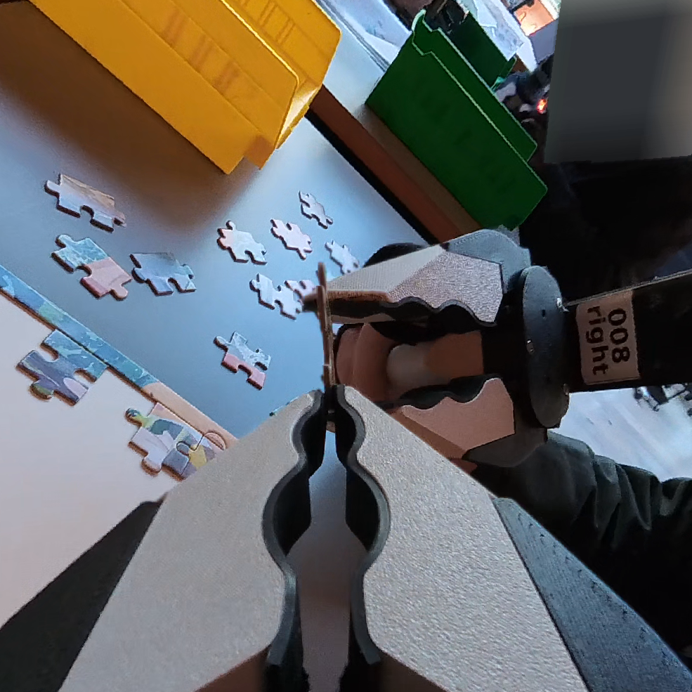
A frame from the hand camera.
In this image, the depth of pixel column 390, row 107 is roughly 859 mm.
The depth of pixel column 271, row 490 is 94 mm.
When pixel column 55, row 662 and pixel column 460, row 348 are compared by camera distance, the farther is pixel column 460, row 348.
